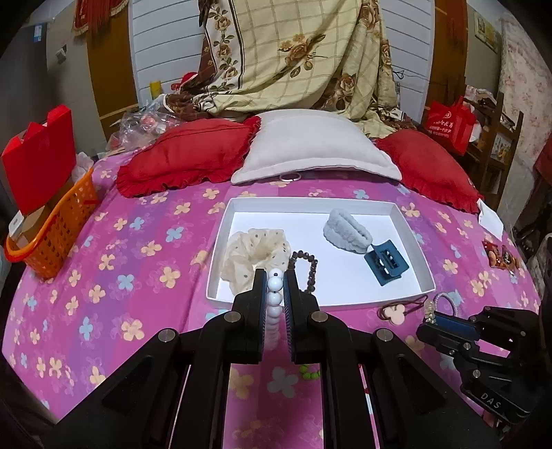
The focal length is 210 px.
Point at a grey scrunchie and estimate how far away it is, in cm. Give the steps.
Position in the image: (344, 231)
Edges: (336, 247), (356, 221)
Span in pixels = sqrt((356 - 336)^2 + (247 - 221)^2) = 33 px
True span ≈ 5.4 cm
Distance = focal length * true span / span in pixels = 210 * 5.4 / 33 = 34.4 cm
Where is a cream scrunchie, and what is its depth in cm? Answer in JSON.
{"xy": [252, 250], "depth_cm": 30.9}
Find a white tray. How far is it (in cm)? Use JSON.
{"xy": [345, 281], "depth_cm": 30.1}
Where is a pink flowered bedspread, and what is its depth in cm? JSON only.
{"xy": [133, 278], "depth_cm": 30.1}
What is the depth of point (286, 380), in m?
0.20
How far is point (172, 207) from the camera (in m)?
0.43
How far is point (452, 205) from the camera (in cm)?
43.3
